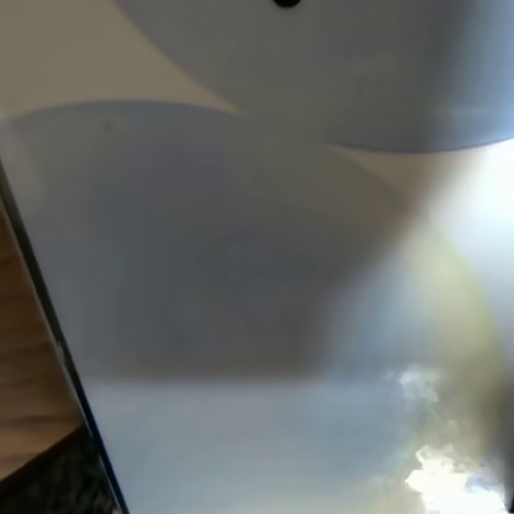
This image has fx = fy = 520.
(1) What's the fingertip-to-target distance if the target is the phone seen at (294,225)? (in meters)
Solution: Right now, the phone seen at (294,225) is 0.050 m from the gripper tips.
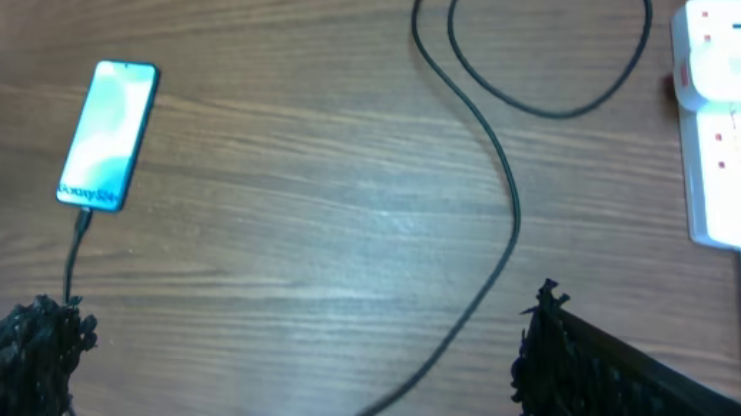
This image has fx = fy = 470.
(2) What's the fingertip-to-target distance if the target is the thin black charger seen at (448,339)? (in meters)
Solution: Right now, the thin black charger seen at (448,339) is 0.321 m from the gripper tips.
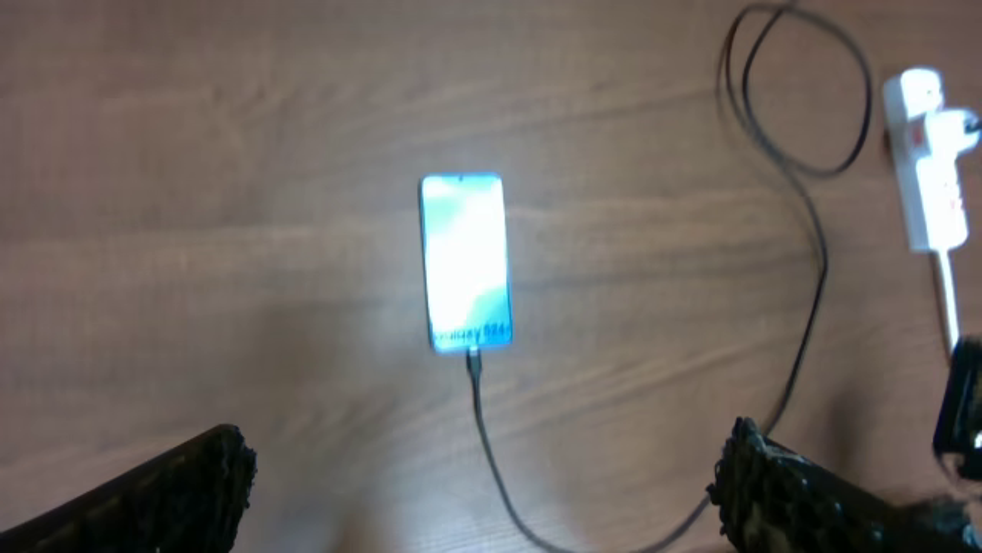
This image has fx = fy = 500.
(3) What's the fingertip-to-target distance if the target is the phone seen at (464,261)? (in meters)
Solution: Right now, the phone seen at (464,261) is 0.361 m from the gripper tips.
